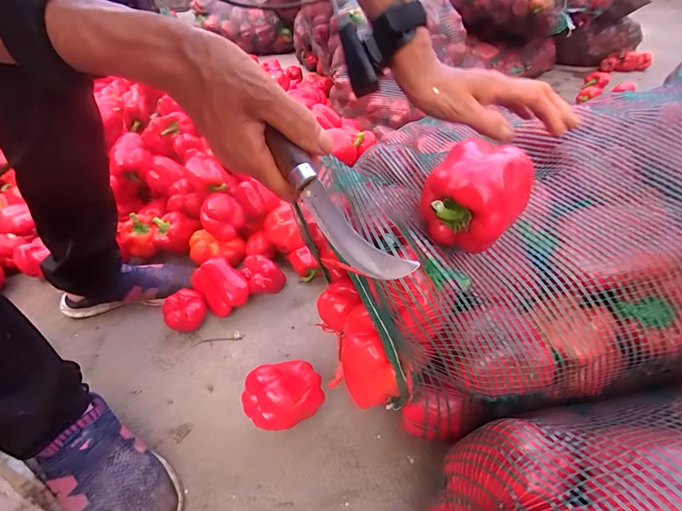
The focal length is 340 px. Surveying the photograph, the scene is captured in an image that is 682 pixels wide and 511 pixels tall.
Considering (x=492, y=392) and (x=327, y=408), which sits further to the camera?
(x=327, y=408)

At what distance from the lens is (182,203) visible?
0.680 m

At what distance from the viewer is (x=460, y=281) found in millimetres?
291

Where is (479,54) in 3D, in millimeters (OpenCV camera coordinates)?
(666, -970, 1652)

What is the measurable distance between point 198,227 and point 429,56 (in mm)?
520

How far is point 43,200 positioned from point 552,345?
63.2 cm

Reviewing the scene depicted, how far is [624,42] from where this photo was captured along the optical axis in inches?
79.64

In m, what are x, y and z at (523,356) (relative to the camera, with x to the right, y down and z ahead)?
(0.155, 0.086, 0.291)

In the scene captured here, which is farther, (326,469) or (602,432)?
(326,469)

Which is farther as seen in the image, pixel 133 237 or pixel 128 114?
pixel 128 114

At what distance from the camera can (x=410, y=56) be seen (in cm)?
34.2

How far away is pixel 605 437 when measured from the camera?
24.6cm

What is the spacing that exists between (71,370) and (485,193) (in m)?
0.489

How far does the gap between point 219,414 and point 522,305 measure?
41.1 centimetres

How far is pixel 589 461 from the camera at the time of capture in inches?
9.16

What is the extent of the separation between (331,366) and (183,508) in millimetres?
244

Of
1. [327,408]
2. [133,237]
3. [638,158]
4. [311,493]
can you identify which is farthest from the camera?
[133,237]

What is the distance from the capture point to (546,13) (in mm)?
1410

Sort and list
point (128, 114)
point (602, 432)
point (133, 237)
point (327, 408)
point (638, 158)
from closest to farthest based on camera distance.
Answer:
point (602, 432) → point (638, 158) → point (327, 408) → point (133, 237) → point (128, 114)

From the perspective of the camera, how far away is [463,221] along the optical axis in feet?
0.879

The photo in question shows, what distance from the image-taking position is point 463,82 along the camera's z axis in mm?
328

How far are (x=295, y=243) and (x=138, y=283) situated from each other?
0.920ft

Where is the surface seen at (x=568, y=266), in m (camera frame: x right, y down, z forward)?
(0.201, 0.010, 0.303)
